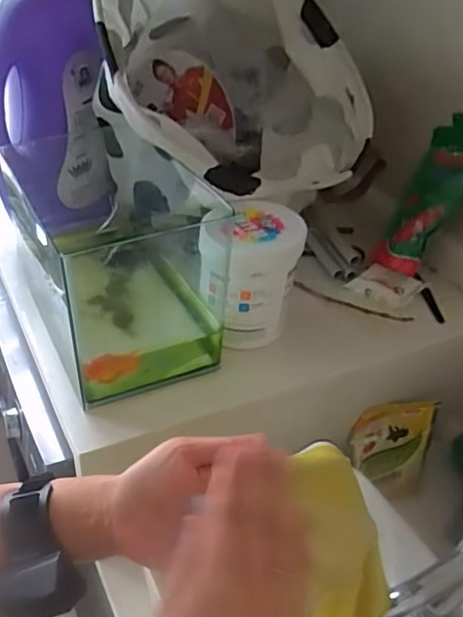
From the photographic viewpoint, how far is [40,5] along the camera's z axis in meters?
0.787

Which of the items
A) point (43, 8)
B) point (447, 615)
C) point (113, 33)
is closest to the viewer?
point (447, 615)

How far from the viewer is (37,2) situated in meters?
0.787

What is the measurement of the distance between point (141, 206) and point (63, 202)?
14.3 cm

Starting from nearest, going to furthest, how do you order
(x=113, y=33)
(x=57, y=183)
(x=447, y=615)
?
(x=447, y=615) < (x=113, y=33) < (x=57, y=183)

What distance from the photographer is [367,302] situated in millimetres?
815

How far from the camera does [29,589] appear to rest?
273 millimetres

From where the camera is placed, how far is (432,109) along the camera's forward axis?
1.282m

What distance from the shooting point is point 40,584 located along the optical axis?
0.274 metres

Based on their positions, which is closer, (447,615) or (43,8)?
(447,615)

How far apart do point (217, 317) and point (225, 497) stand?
39.2 centimetres

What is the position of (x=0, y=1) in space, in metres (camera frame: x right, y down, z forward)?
(-0.326, -0.405, 0.772)

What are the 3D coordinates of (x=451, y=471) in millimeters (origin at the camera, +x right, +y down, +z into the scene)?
(336, 272, 889)

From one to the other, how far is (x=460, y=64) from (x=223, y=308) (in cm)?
84.2

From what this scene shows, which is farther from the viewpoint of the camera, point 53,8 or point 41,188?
point 41,188

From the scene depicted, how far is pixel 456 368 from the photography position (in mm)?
796

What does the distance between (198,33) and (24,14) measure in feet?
0.890

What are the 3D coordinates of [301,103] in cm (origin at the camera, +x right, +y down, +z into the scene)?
(8.0, -27.2, 86.9)

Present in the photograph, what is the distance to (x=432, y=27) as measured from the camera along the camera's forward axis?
1233 millimetres

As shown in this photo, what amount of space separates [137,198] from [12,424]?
414 mm

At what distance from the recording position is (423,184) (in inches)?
33.92

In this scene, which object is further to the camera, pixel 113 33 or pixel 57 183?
pixel 57 183

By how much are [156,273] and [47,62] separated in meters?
0.347
